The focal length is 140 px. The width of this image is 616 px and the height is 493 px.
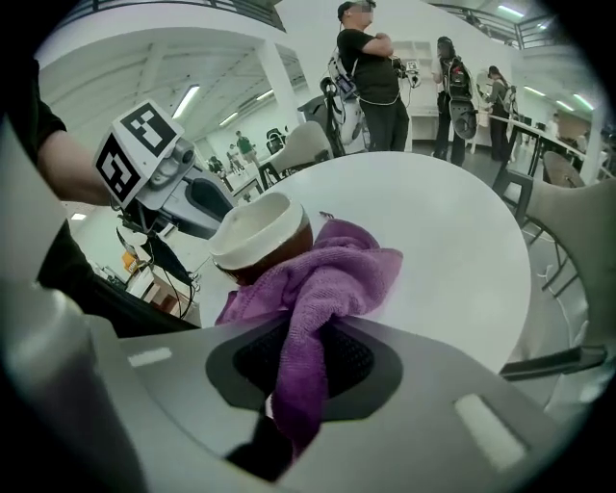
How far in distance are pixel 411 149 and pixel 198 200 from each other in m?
2.923

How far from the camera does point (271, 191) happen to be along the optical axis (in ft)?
1.285

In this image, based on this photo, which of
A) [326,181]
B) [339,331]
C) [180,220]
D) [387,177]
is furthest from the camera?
[326,181]

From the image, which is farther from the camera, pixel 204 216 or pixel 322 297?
pixel 204 216

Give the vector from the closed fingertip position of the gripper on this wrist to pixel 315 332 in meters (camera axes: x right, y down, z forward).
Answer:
(0.012, 0.002, -0.027)

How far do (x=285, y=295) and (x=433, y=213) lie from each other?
20.2 centimetres

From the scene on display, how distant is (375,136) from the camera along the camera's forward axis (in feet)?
3.260

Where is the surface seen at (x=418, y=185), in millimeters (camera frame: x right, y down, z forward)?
(184, -94, 201)

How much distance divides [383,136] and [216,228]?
138.0cm

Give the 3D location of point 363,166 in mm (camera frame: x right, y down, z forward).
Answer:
(131, -178, 310)

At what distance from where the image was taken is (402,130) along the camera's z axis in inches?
35.77

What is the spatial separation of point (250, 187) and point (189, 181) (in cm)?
148.0

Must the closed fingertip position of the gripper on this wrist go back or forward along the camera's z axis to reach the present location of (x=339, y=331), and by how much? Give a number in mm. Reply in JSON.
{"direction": "back", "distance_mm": 31}

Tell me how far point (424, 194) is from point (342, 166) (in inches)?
8.83

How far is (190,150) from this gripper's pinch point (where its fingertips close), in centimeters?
22.7

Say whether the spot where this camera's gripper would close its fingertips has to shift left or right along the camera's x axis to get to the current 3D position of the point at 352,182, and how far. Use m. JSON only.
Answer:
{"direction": "right", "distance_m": 0.099}

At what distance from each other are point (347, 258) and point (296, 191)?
11.00 inches

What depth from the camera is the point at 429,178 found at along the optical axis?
0.653 feet

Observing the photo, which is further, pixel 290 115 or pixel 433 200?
pixel 290 115

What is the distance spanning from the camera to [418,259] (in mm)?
126

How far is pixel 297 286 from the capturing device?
10.5 centimetres

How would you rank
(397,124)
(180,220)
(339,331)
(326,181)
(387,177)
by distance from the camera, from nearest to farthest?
(339,331)
(180,220)
(387,177)
(326,181)
(397,124)

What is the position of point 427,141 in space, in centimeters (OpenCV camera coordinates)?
(218.5, -183.2, 188.4)

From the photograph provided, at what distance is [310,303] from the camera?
0.085 meters

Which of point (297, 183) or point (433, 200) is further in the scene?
point (297, 183)

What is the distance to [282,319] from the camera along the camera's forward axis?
3.37 inches

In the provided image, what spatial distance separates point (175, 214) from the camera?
0.140 meters
